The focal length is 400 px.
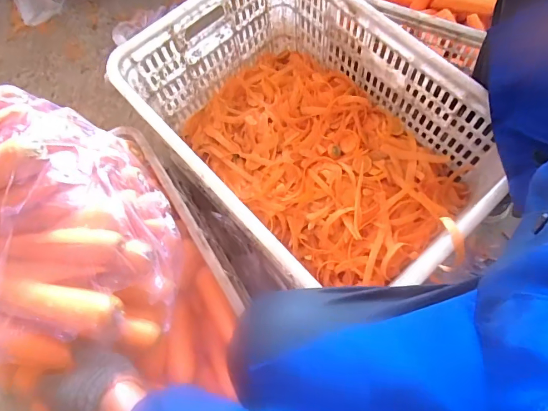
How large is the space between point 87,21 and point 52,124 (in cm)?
80.4

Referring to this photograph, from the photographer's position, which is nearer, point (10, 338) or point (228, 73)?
point (10, 338)

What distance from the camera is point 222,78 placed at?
0.92m

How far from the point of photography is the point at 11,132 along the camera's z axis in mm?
498

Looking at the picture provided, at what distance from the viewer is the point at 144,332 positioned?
0.52 m

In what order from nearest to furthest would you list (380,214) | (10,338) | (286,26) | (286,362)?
(286,362)
(10,338)
(380,214)
(286,26)

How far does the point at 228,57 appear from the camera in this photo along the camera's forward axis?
34.50 inches

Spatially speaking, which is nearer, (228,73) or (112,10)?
(228,73)

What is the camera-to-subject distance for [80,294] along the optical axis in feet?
1.63

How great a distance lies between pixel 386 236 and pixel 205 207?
0.37m

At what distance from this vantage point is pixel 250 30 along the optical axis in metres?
0.87

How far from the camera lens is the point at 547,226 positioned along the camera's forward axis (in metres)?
0.32

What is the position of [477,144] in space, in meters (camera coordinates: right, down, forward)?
(0.362, -0.109, 0.693)

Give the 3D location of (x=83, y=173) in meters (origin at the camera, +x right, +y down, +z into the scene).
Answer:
(-0.225, -0.039, 0.487)

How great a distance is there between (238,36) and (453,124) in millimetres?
480

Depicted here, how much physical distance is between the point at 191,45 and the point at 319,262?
19.57 inches

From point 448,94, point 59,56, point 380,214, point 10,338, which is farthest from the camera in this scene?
point 59,56

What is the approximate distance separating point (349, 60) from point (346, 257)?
410 mm

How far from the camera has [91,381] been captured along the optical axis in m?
0.43

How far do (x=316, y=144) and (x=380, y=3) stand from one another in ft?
0.97

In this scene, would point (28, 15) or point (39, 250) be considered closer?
point (39, 250)

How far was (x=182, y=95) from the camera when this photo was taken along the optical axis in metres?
0.87

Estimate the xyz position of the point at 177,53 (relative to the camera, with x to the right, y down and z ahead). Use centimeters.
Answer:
(-18.4, -29.3, 76.7)
